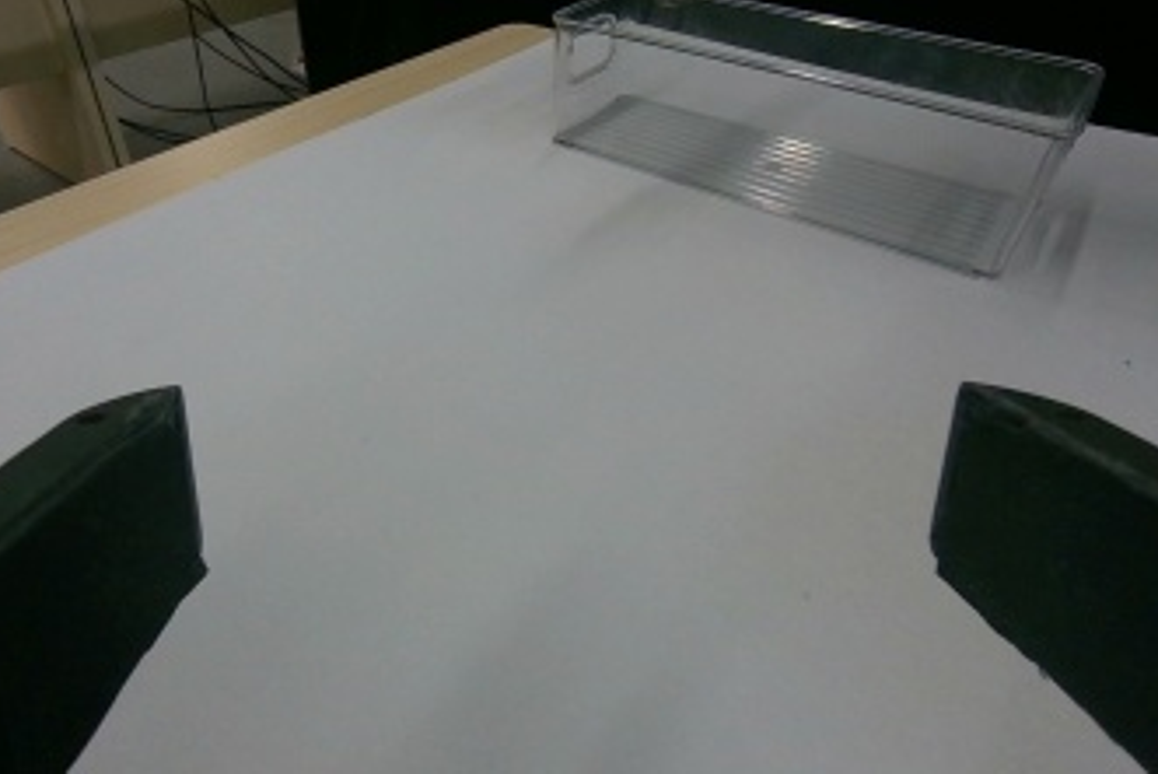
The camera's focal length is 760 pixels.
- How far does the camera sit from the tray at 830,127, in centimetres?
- 38 centimetres.
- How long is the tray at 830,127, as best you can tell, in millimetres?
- I make the tray at 830,127 about 254 millimetres.
